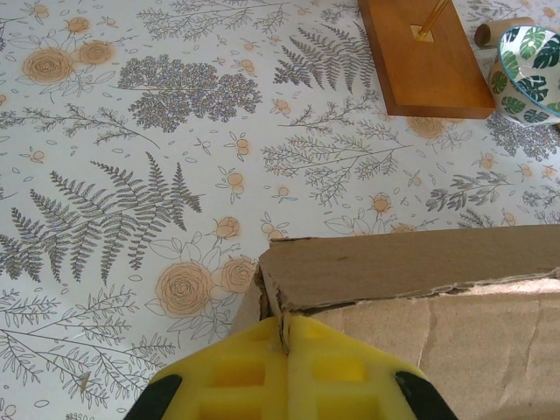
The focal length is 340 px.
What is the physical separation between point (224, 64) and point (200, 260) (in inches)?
7.90

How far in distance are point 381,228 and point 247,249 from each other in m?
0.120

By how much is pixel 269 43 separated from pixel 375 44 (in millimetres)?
118

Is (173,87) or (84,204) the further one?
(173,87)

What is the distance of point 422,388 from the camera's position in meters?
0.058

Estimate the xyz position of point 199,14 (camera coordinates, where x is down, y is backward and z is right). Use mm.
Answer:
(-209, -361, -90)

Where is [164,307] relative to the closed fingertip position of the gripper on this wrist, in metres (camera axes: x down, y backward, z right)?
(0.035, -0.149, -0.087)

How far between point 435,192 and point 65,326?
32.4cm

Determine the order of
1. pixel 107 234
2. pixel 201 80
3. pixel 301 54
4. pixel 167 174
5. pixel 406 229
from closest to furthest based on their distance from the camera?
pixel 107 234, pixel 167 174, pixel 406 229, pixel 201 80, pixel 301 54

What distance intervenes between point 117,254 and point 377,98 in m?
0.290

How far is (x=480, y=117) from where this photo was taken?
37.3cm

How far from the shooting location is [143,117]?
300mm

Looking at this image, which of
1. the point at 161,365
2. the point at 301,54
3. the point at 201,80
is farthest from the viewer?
the point at 301,54

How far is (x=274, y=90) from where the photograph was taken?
0.338 metres

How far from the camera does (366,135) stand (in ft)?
1.106

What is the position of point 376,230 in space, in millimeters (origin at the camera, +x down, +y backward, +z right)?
(17, -298, 82)

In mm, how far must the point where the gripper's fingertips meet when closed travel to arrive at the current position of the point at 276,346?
20

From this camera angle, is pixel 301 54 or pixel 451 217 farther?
pixel 301 54

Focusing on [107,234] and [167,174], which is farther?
[167,174]

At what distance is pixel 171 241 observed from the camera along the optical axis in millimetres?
262

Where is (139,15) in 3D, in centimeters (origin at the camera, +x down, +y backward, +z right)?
(-20.0, -34.5, -14.7)

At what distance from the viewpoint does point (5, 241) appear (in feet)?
0.788

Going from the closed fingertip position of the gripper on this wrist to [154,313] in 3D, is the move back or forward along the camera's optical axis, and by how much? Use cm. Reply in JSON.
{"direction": "forward", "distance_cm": 14.6}

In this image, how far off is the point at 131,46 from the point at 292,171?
200mm

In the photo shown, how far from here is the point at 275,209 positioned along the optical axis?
0.288 metres

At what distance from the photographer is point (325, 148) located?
0.322 meters

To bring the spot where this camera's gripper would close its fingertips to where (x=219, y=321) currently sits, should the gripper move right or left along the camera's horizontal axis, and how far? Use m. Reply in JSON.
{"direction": "left", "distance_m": 0.048}
